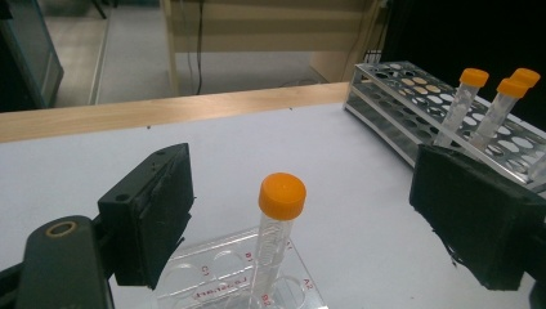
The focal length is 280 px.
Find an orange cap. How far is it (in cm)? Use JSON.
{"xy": [283, 192], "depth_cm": 12.4}
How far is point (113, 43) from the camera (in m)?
2.333
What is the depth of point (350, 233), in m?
0.259
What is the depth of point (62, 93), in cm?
164.5
